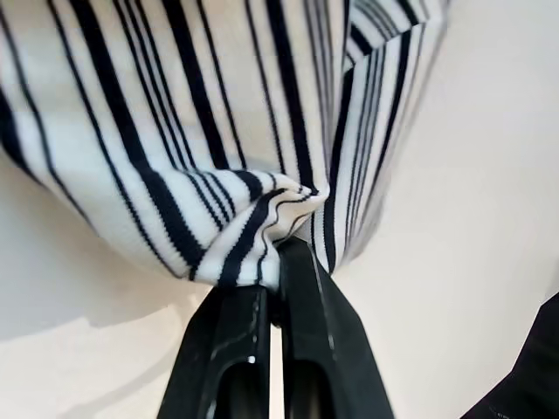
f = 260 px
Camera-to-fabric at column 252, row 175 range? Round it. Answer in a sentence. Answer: It's roughly 8 cm from the lens.
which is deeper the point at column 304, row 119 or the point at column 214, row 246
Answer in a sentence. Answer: The point at column 304, row 119 is further away.
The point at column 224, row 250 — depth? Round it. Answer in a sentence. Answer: The camera is 7 cm from the point at column 224, row 250.
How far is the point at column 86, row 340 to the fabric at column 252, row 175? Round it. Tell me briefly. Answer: 9 cm or so.
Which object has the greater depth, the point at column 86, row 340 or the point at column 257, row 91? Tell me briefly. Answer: The point at column 86, row 340.
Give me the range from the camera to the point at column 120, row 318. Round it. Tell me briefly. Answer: Maybe 10 cm.
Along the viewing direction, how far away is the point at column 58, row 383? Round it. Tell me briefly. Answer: Looks like 10 cm.
